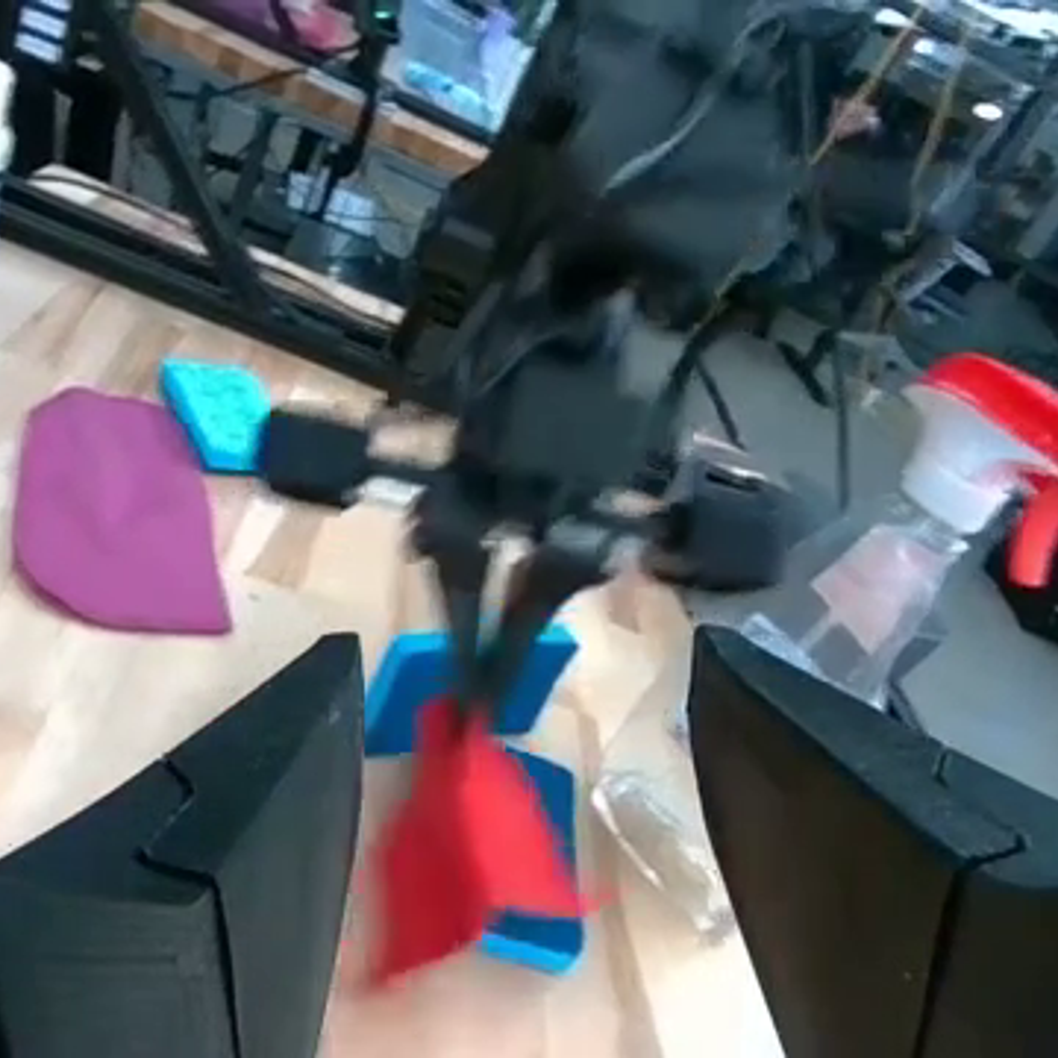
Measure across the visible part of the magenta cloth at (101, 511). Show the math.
Actual size ≈ 10.2 cm
Edges: (13, 511), (210, 511)
Size in the image = 210 - 13 = 197 px
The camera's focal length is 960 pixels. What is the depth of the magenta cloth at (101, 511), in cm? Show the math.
Depth = focal length · actual size / size in the image = 960 · 10.2 / 197 = 49.7 cm
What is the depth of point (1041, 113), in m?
4.511
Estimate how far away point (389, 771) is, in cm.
44.0
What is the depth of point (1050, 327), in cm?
485.0
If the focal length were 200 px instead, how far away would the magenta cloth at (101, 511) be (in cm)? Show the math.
Depth = focal length · actual size / size in the image = 200 · 10.2 / 197 = 10.4 cm
